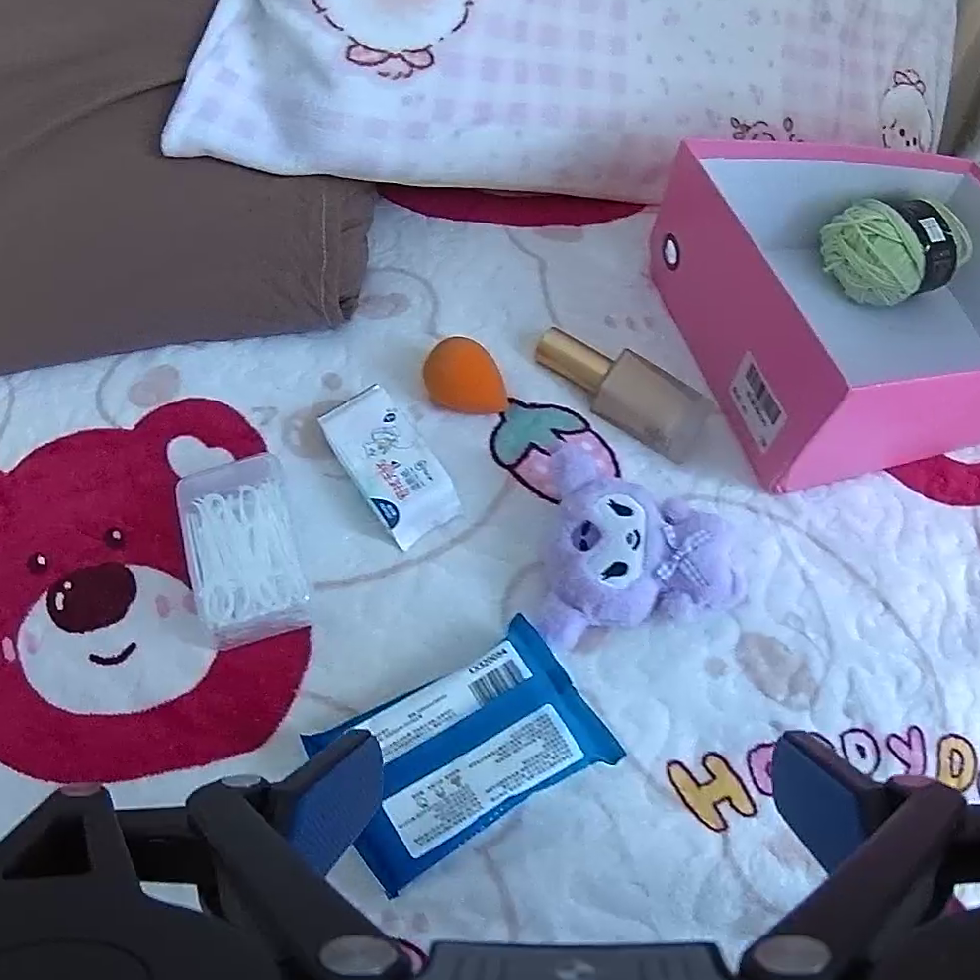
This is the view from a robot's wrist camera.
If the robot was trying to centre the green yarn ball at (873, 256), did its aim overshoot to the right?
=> no
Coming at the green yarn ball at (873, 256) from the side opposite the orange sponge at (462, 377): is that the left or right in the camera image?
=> right
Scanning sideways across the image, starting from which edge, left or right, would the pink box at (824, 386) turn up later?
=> left
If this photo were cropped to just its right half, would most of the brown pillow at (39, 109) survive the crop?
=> no
